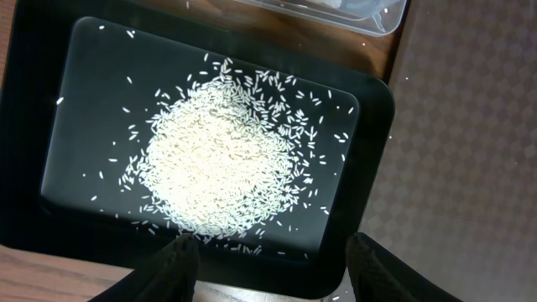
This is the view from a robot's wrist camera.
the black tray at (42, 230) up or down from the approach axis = down
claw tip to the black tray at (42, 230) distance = 0.215 metres
